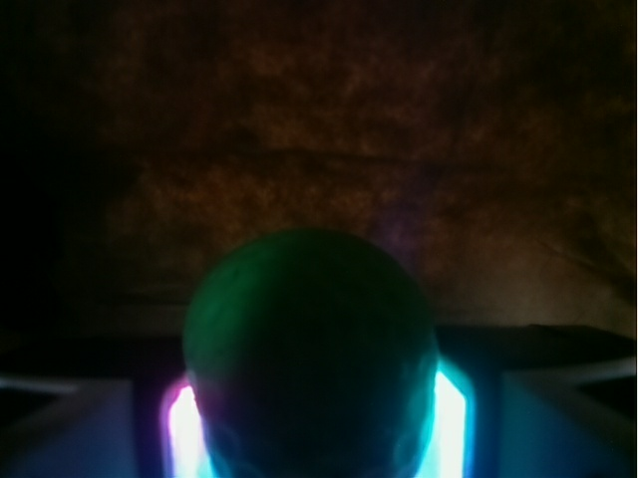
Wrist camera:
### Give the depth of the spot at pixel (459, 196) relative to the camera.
The camera is 58 millimetres from the spot at pixel (459, 196).

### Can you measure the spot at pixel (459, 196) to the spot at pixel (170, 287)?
Close to 56 millimetres.

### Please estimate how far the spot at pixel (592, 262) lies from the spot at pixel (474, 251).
They're about 24 millimetres apart.

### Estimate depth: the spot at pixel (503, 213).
Somewhere near 60 millimetres.

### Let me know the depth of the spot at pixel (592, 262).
61 millimetres or so.

